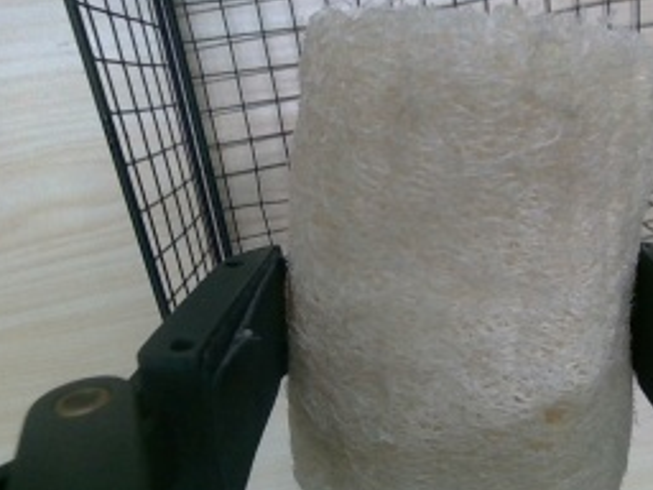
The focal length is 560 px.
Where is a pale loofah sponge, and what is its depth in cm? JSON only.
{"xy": [478, 128], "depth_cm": 7.1}
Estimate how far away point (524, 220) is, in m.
0.074
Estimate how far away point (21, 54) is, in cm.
20.3
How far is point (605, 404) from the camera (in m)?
0.083
